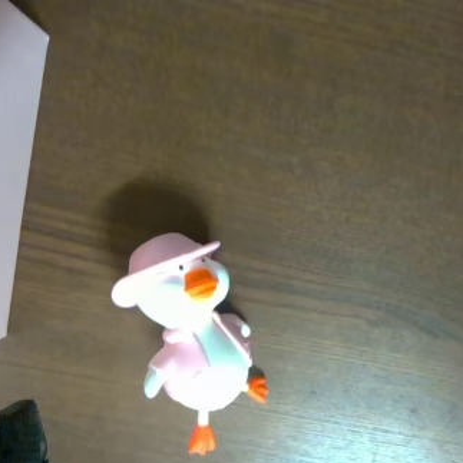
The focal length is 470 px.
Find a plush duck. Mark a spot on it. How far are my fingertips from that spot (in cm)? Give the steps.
Where the fingertips would meet: at (265, 427), depth ≈ 9.5 cm
Plush duck: at (174, 284), depth ≈ 24.6 cm
Ahead = object depth - fingertip depth = 24.6 - 9.5 = 15.1 cm
Right of the fingertips ≈ -4.9 cm
Down from the fingertips ≈ -2.0 cm
Distance = √(ahead² + right² + down²) = √(15.1² + (-4.9)² + (-2.0)²) = 16.0 cm
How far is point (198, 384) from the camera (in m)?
0.26
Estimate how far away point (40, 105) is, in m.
0.28
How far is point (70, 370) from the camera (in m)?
0.30
